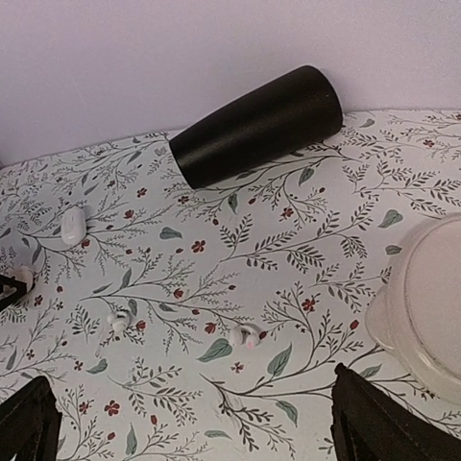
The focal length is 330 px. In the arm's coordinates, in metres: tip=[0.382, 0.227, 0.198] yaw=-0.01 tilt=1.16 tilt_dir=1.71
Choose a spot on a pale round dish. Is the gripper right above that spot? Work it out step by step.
Pale round dish: at (432, 317)
Going straight down, the gripper lands at: (271, 429)
Offset right in the picture ≈ 0.149 m
Offset up in the picture ≈ 0.054 m
Picture right, in the arm's axes = (cos(yaw), sin(yaw)) = (cos(-0.01), sin(-0.01)) = (1.000, -0.010)
Picture up, in the arm's axes = (-sin(yaw), cos(yaw)) = (0.010, 1.000)
Move = offset right * picture right + offset up * picture up = 0.149 * (1.000, -0.010) + 0.054 * (0.010, 1.000) = (0.150, 0.053) m
New position = tip + move = (0.382, 0.227) + (0.150, 0.053) = (0.532, 0.280) m
Distance to move = sqrt(0.150^2 + 0.053^2) = 0.159 m
Lined up (within 0.02 m)? 0.159 >= 0.02, so no
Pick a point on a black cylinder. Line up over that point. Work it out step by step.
Black cylinder: at (289, 114)
Going straight down, the gripper lands at: (271, 429)
Offset right in the picture ≈ 0.085 m
Offset up in the picture ≈ 0.304 m
Picture right, in the arm's axes = (cos(yaw), sin(yaw)) = (cos(-0.01), sin(-0.01)) = (1.000, -0.010)
Picture up, in the arm's axes = (-sin(yaw), cos(yaw)) = (0.010, 1.000)
Move = offset right * picture right + offset up * picture up = 0.085 * (1.000, -0.010) + 0.304 * (0.010, 1.000) = (0.088, 0.303) m
New position = tip + move = (0.382, 0.227) + (0.088, 0.303) = (0.470, 0.530) m
Distance to move = sqrt(0.088^2 + 0.303^2) = 0.316 m
Already lined up (within 0.02 m)? 0.316 >= 0.02, so no
